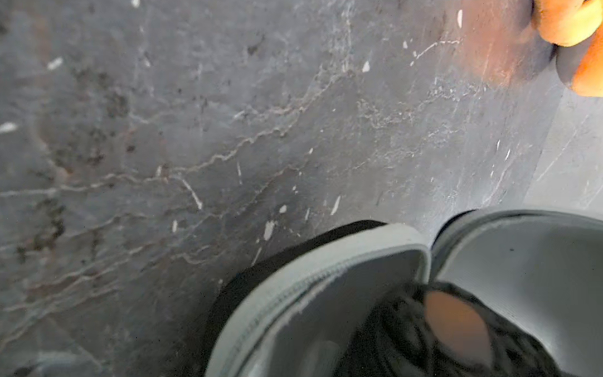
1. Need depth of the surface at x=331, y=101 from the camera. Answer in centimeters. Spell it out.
Twelve centimetres
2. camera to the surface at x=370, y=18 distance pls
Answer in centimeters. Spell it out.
Twelve centimetres
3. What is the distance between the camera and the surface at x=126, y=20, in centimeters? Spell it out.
Six centimetres
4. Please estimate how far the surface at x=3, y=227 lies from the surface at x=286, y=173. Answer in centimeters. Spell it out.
Seven centimetres
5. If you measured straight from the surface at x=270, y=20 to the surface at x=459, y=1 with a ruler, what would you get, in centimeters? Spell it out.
Twelve centimetres
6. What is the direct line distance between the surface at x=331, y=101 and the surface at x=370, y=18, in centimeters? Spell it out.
Three centimetres
